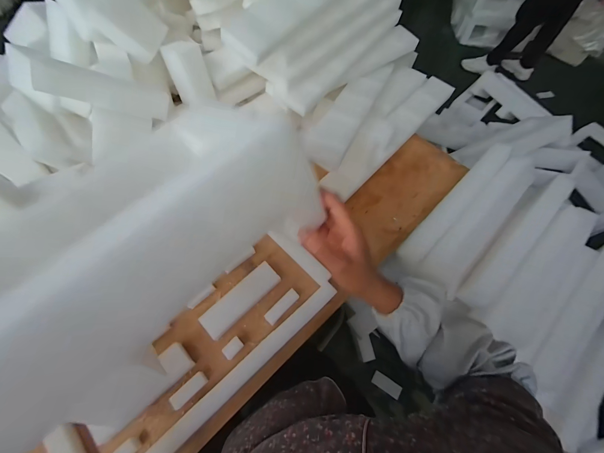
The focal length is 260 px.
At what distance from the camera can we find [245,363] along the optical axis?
1.566 ft

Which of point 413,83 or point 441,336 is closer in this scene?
point 441,336

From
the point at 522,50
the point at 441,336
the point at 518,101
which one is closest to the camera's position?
the point at 441,336

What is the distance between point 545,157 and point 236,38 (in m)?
1.358

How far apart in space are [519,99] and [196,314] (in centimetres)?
187.5

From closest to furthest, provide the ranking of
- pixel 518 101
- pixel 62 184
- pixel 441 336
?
pixel 441 336, pixel 62 184, pixel 518 101

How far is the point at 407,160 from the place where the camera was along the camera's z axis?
727 mm

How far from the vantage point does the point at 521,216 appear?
2.255 ft

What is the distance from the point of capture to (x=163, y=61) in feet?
1.789

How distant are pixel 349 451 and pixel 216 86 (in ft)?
2.190

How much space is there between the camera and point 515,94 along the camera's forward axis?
57.04 inches

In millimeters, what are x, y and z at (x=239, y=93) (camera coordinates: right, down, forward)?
(-147, -309, 610)

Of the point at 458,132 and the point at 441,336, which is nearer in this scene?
the point at 441,336

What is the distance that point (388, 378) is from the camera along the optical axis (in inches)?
40.97

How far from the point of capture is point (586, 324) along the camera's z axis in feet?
2.102

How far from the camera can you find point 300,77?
0.540 metres

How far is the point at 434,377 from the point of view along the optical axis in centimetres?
31.7

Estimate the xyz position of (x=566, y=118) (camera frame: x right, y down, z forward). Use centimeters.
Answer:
(111.4, -45.6, 110.1)

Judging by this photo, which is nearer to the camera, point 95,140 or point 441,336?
point 441,336

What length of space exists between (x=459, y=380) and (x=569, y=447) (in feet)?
2.598

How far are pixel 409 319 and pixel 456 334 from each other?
2.39 inches

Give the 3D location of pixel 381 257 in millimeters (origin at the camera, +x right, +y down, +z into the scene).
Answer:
(186, 73, 612)

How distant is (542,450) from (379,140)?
579 millimetres
